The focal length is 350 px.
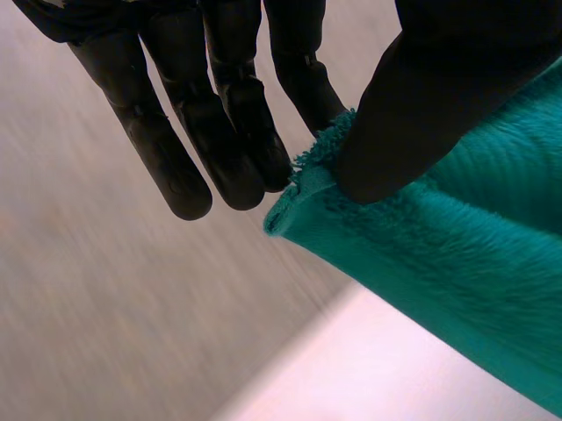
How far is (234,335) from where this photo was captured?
572mm

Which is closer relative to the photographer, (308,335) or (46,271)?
(46,271)

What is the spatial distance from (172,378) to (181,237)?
8.64 inches

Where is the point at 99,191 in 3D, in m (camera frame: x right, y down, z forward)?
(-0.279, -0.034, 0.524)

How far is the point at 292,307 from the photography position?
0.61 metres

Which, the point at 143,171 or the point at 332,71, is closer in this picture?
the point at 143,171

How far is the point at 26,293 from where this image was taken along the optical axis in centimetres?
47.7

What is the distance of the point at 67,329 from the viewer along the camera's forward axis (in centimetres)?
48.9

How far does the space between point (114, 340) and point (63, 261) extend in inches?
5.43

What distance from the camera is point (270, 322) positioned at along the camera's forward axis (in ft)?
1.96

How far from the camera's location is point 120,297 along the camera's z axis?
51.8 cm

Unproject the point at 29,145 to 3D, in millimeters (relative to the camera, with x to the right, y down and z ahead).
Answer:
(-368, -100, 498)

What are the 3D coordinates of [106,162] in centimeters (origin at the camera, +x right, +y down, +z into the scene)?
(-27.2, -7.9, 53.2)

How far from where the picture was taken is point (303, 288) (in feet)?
2.05

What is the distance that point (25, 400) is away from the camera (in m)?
0.46

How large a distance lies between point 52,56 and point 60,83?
0.04m

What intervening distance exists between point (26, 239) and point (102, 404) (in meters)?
0.26

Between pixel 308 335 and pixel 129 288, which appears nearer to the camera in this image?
pixel 129 288

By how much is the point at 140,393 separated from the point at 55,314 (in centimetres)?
17.0

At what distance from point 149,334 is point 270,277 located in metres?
0.21

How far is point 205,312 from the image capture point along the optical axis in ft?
1.83
